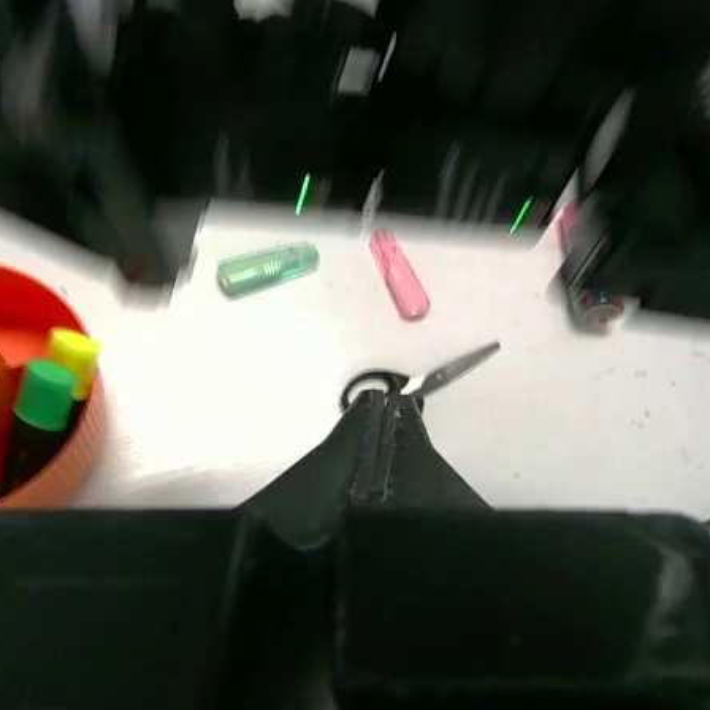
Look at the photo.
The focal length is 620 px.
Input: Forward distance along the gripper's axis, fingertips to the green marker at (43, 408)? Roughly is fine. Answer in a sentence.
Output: Depth-wise, along the approach, the green marker at (43, 408) lies in front of the fingers by 9 centimeters.
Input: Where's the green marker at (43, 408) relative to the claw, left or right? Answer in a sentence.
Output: To center on the green marker at (43, 408), the arm must translate left.
